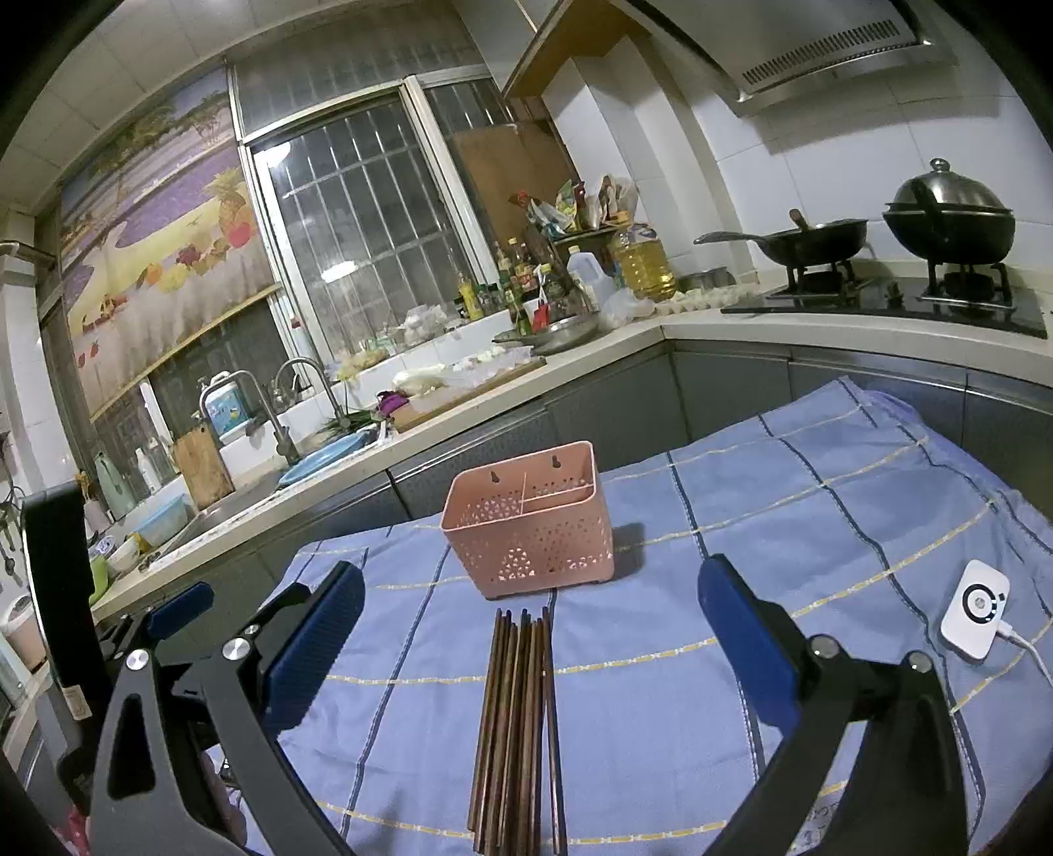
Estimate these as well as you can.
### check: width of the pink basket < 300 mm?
Yep.

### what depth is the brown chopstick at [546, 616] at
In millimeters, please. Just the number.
378

